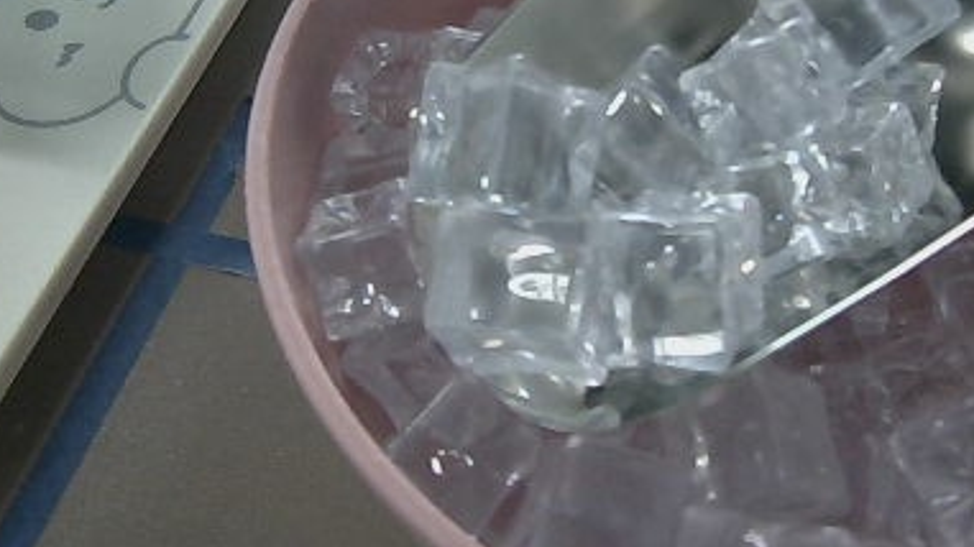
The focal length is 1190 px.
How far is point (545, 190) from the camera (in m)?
0.206
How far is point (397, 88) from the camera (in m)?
0.228
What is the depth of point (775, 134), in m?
0.206
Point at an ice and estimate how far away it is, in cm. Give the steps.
Location: (351, 244)
Endpoints: (309, 274), (408, 248)
Span in pixels = sqrt((408 - 309)**2 + (274 - 248)**2) = 102 px
Actual span ~ 1.7 cm
Depth = focal length * actual span / span in pixels = 1190 * 1.7 / 102 = 19.8 cm
